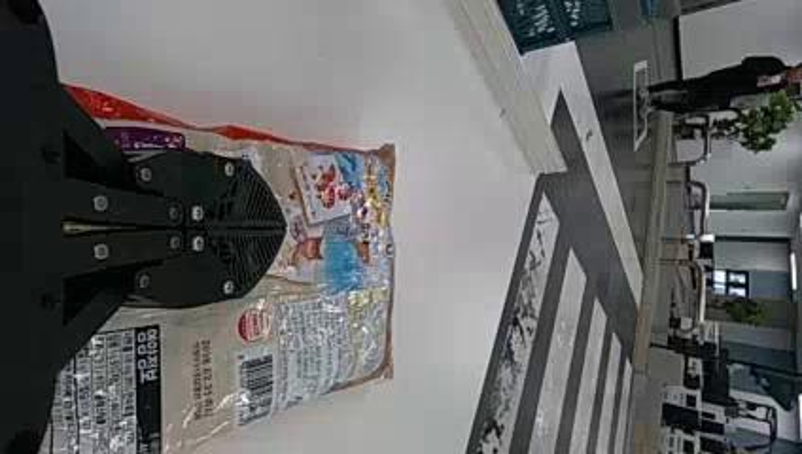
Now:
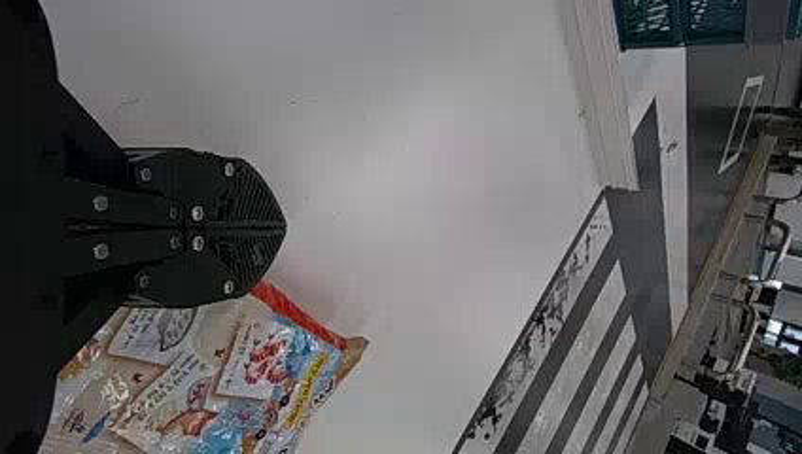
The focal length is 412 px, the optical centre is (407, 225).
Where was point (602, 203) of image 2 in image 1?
[542, 197]
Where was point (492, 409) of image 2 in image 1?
[493, 422]
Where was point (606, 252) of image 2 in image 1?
[558, 243]
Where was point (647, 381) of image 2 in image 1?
[628, 355]
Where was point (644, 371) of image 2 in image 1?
[622, 347]
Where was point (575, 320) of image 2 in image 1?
[548, 314]
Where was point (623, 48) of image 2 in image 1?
[521, 52]
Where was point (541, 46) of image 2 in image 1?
[453, 62]
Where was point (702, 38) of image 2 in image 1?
[582, 32]
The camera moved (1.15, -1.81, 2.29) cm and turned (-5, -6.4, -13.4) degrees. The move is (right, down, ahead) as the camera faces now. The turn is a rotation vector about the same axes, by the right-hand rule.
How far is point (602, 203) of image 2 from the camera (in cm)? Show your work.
In image 1: (542, 197)
Lens distortion: small
With the camera's turn undone = (542, 197) rotated by (5, 6.4, 13.4) degrees = (603, 198)
Shift in y = 198 - 203 = -5 px, too small to triangulate
Estimated depth ≈ 255.9 cm
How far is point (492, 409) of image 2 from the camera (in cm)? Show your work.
In image 1: (493, 422)
Lens distortion: small
With the camera's turn undone = (493, 422) rotated by (5, 6.4, 13.4) degrees = (494, 403)
Shift in y = 403 - 409 = -6 px, too small to triangulate
Estimated depth ≈ 221.9 cm
